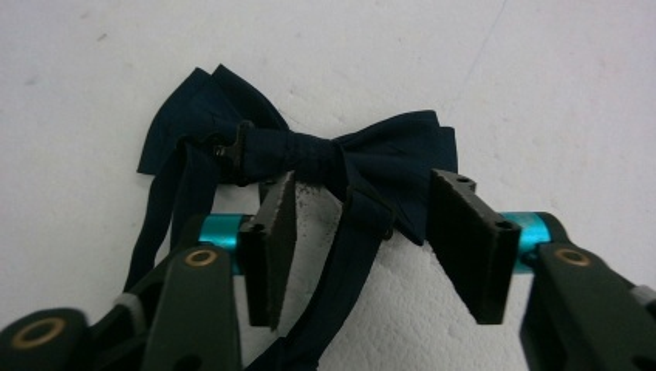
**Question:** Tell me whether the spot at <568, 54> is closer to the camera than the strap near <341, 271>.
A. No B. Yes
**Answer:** A

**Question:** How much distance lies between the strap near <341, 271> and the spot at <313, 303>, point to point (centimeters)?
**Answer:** 1.2 cm

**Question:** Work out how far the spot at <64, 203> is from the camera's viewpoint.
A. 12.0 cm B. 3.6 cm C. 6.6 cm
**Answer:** A

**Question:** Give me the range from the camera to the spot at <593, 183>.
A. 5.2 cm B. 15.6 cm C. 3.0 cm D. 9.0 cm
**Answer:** B

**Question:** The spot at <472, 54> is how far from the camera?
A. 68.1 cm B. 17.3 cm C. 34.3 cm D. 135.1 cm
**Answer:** B

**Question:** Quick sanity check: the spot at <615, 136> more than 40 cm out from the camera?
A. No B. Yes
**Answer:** A

